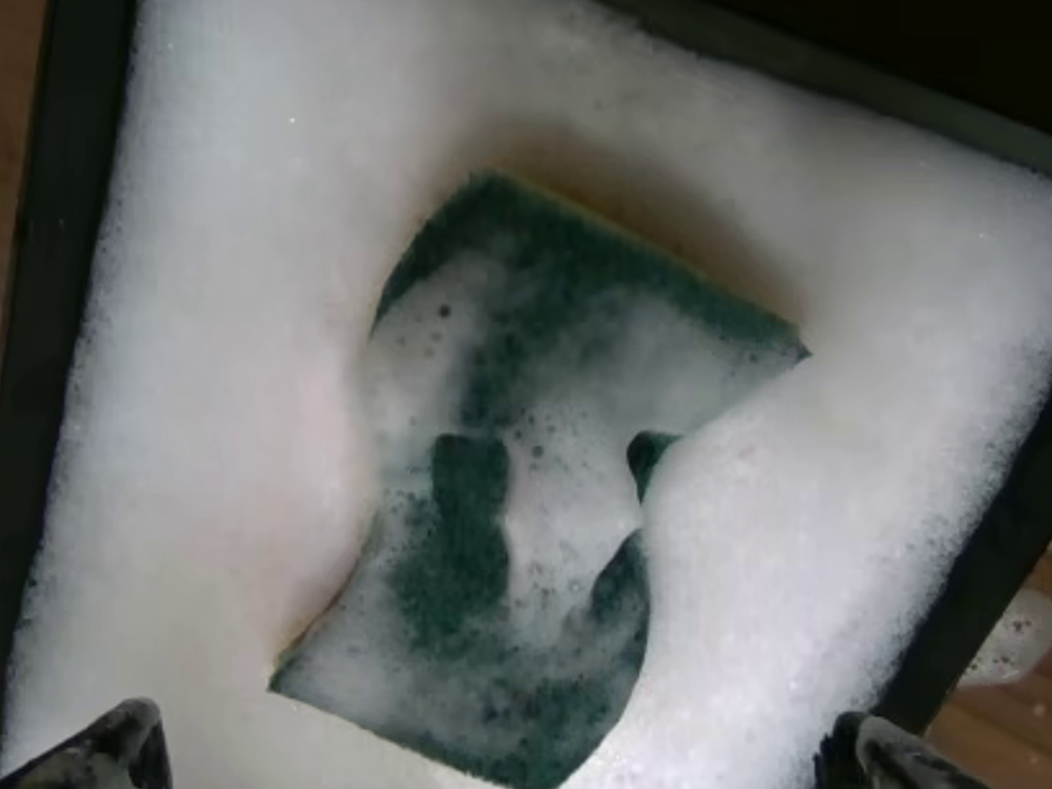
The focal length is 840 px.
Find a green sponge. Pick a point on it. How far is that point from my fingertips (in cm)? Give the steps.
Where the fingertips would meet: at (485, 754), depth ≈ 9.5 cm
Green sponge: at (527, 509), depth ≈ 16.7 cm
Ahead = object depth − fingertip depth = 16.7 − 9.5 = 7.2 cm
Right of the fingertips ≈ 0.8 cm
Down from the fingertips ≈ -2.4 cm
Total distance = √(ahead² + right² + down²) = √(7.2² + 0.8² + (-2.4)²) = 7.6 cm
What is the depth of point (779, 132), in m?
0.16
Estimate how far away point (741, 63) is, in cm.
15.4
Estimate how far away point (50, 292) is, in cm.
17.9
